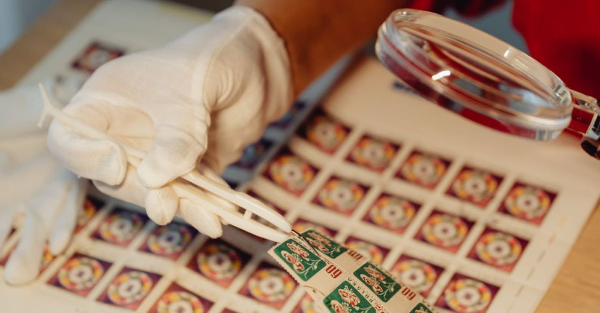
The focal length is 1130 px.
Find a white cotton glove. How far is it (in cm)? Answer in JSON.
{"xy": [179, 113], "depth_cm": 55.1}
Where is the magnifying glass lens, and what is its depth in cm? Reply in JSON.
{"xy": [474, 74], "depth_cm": 54.2}
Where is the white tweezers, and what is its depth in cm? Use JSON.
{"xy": [192, 179], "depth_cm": 52.8}
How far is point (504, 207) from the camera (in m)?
0.619
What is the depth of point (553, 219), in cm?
60.6
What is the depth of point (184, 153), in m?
0.529
